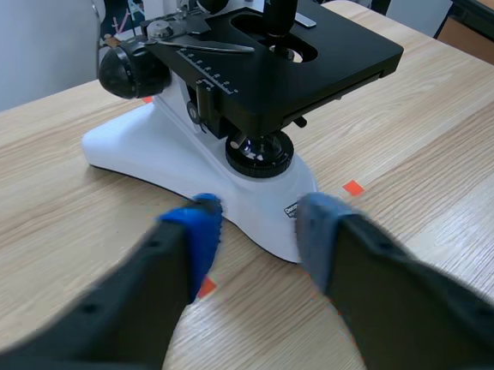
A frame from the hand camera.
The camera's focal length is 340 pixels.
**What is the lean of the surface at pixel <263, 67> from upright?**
89°.

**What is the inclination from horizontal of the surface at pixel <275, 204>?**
24°.

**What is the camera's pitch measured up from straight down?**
42°.

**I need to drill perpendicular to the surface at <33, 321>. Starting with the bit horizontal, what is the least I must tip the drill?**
90°.

